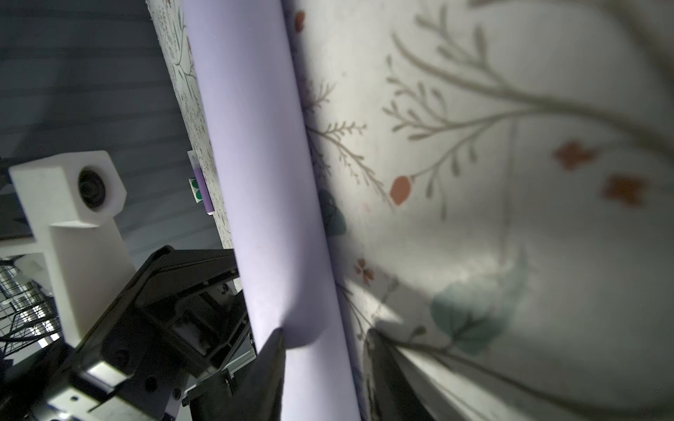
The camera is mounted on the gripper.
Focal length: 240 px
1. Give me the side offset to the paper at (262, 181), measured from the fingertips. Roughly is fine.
left: 2 centimetres
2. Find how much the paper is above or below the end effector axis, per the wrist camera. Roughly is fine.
up: 6 centimetres
